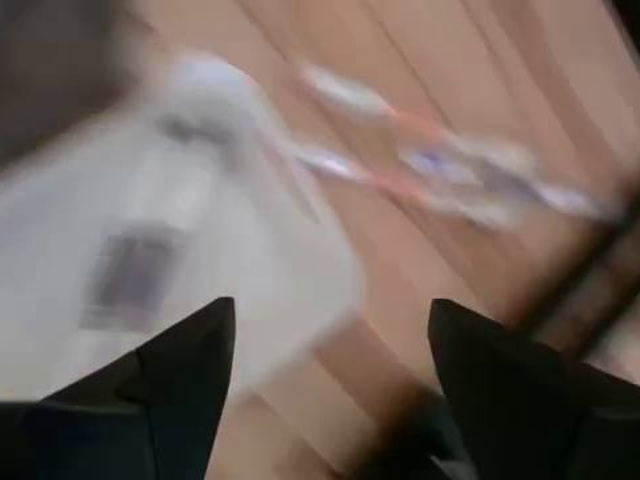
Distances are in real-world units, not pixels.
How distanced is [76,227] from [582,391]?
0.823 feet

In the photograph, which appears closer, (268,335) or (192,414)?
(192,414)

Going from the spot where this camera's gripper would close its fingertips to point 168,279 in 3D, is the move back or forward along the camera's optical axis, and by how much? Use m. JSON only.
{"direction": "forward", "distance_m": 0.150}

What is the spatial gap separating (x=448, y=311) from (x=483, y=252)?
259 mm

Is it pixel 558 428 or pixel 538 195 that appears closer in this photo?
pixel 558 428

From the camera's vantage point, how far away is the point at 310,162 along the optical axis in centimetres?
28.6

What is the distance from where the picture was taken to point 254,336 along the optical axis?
282mm

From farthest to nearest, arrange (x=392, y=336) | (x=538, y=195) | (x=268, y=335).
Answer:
1. (x=538, y=195)
2. (x=392, y=336)
3. (x=268, y=335)

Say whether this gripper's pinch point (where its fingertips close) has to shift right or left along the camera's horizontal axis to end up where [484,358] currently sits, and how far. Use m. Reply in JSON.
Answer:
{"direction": "right", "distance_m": 0.027}

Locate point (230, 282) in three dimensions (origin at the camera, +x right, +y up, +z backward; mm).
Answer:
(-57, -27, -273)

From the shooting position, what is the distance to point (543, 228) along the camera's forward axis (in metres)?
0.355

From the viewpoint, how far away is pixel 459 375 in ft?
0.299

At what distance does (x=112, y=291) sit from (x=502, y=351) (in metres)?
0.231

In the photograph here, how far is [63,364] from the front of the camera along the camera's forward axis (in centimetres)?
24.2

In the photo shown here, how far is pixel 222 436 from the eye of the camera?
282 mm

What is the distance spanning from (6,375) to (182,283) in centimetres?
11.0

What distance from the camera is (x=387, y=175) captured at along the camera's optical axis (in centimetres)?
30.6

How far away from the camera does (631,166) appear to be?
379mm

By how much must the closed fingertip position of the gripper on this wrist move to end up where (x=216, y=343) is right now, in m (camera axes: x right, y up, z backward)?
(-0.024, -0.002, 0.024)

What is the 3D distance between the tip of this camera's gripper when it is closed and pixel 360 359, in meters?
0.214

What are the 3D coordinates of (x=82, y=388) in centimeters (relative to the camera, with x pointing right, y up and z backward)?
(-3.4, -2.1, -6.0)

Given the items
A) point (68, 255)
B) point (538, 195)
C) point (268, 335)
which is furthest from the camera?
point (538, 195)

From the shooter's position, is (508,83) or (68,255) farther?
(508,83)

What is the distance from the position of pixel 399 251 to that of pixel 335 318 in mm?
66

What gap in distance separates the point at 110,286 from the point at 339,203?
154mm

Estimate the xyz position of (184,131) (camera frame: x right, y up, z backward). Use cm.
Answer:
(-8.2, 6.6, -25.7)

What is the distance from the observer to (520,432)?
0.072m
